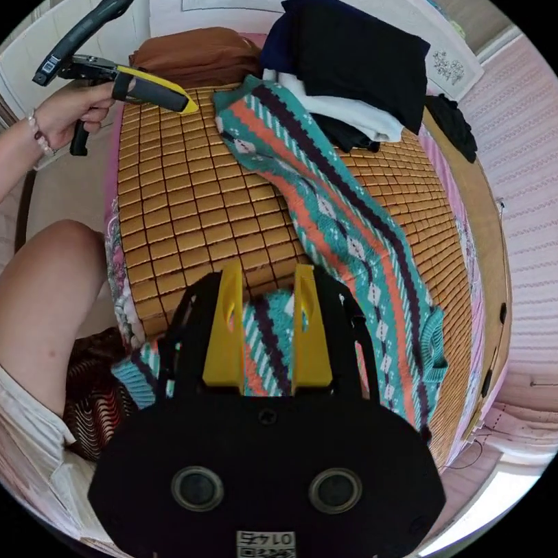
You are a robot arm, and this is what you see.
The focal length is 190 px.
The surface at <414, 307> is how far from the camera? Tell me briefly.
35.4 cm.
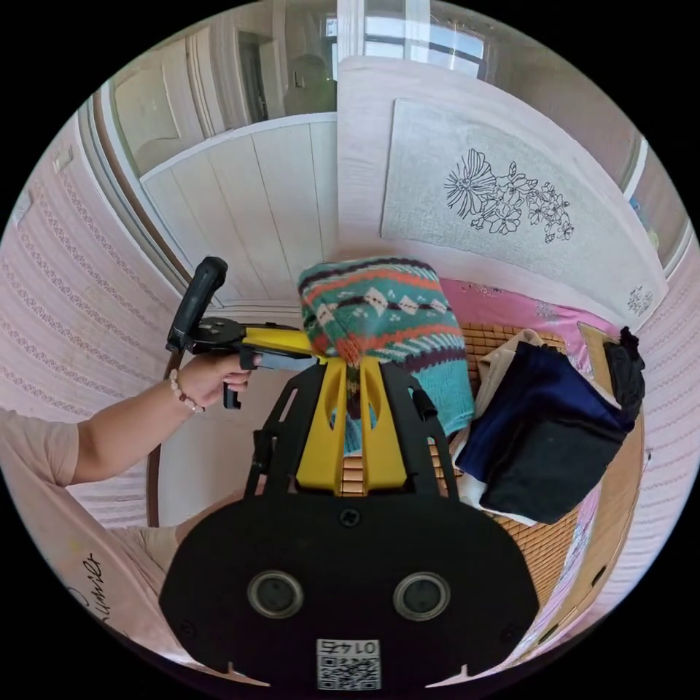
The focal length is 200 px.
The surface at <280, 456> is how far from the camera? Tell me briefly.
6.4 cm.
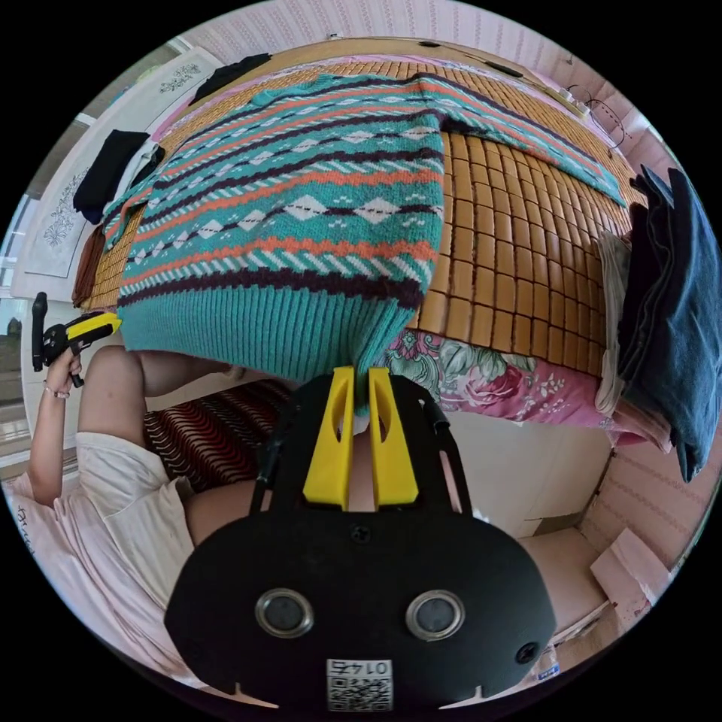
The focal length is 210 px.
The surface at <522, 371> is how far from the camera? Tell me briefly.
20.9 cm.
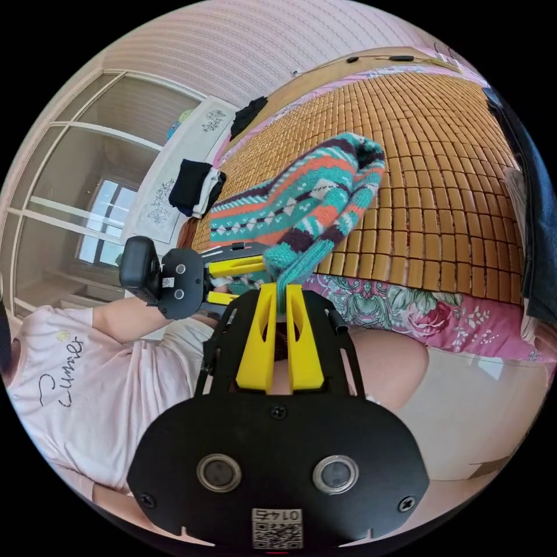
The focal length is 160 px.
The surface at <376, 318> is how far from the camera? Tell me briefly.
23.0 cm.
